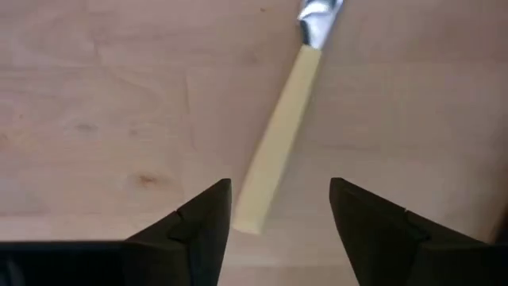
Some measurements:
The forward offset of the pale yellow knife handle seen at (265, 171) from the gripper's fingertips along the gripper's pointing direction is 43 mm.
